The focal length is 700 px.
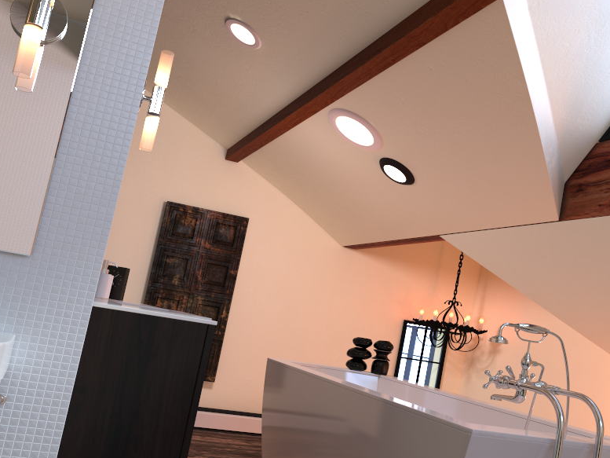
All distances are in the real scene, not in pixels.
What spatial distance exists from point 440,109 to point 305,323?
110 inches

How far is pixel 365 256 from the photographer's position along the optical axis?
580cm

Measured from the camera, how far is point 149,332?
78.7 inches

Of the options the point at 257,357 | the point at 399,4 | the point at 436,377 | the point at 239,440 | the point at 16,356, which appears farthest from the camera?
the point at 436,377

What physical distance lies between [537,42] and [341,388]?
162 centimetres

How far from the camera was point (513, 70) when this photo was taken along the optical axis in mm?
2663

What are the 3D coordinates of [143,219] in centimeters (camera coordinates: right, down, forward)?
(-121, -7, 519)

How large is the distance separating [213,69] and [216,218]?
1.38m

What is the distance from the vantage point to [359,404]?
111 inches

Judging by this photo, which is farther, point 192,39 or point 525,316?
point 525,316

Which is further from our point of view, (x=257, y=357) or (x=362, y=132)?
(x=257, y=357)

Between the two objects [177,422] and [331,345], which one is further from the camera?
[331,345]

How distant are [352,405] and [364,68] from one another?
4.84 feet

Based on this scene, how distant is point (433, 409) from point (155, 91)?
2.22 m

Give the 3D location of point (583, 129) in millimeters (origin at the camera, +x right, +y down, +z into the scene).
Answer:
(1242, -443, 3126)

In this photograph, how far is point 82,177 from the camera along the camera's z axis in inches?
68.3

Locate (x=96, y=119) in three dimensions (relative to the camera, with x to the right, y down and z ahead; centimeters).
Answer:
(-53, -28, 176)

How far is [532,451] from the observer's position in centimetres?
216

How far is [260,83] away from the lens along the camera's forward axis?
4070 millimetres

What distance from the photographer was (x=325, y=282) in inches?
223

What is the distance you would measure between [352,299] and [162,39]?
257 centimetres

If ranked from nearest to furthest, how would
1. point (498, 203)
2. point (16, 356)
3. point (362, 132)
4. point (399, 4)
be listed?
point (16, 356) < point (399, 4) < point (498, 203) < point (362, 132)

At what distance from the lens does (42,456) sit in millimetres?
1659
